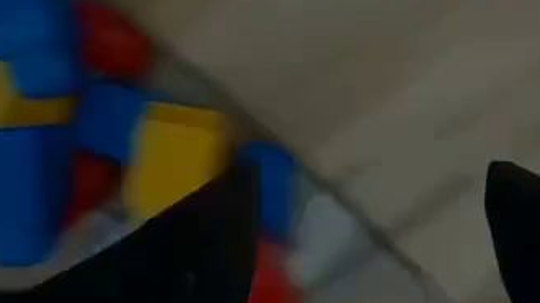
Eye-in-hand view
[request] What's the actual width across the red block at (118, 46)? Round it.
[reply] 0.03 m
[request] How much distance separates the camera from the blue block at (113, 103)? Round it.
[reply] 0.24 m
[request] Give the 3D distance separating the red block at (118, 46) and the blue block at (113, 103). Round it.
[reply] 0.03 m
